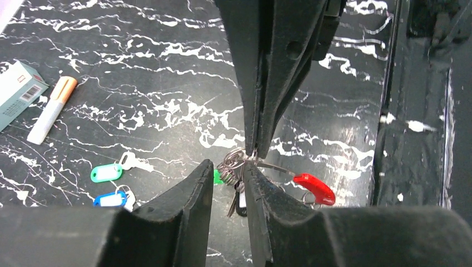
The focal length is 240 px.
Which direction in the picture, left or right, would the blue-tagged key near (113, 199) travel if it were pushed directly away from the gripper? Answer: left
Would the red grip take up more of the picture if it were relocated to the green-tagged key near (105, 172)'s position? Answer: no
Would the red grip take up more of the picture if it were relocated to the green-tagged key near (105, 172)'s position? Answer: no
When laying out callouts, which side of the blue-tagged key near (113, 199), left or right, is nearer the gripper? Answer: right
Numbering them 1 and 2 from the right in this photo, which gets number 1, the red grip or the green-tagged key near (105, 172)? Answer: the red grip
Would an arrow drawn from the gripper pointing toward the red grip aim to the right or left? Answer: right
